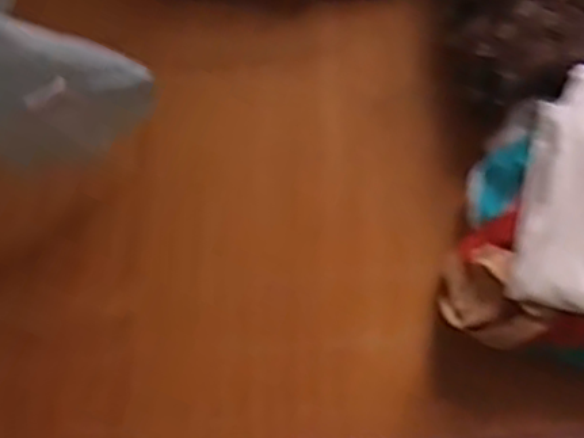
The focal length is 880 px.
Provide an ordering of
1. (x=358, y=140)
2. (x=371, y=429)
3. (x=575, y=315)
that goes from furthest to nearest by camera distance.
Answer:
(x=358, y=140)
(x=371, y=429)
(x=575, y=315)

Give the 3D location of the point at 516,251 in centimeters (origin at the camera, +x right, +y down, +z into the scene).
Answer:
(16.2, 2.4, 62.8)

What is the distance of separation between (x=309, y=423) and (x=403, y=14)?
1.251 ft

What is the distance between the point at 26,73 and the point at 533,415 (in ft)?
1.49

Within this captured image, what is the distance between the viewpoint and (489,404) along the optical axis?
0.68 metres

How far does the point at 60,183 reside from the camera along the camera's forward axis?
30.42 inches

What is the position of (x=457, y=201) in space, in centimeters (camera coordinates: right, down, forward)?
(13.8, -1.5, 73.1)

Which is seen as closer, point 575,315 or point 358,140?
point 575,315

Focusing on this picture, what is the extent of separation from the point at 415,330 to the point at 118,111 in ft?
0.97

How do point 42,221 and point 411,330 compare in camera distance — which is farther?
point 42,221

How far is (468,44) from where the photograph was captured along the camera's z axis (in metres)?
0.72

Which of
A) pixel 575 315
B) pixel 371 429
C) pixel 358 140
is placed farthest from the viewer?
pixel 358 140

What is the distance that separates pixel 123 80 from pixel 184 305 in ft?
0.62

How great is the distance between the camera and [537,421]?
2.202 ft

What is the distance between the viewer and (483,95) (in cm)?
69.7

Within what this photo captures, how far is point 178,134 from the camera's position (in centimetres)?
77.5

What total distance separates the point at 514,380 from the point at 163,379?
278mm

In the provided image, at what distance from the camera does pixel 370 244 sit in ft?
2.41

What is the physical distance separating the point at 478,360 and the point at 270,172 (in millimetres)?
235

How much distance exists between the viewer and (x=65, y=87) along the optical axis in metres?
0.69

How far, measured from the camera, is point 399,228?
0.73 metres

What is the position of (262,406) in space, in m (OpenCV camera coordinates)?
(-0.022, 0.146, 0.720)
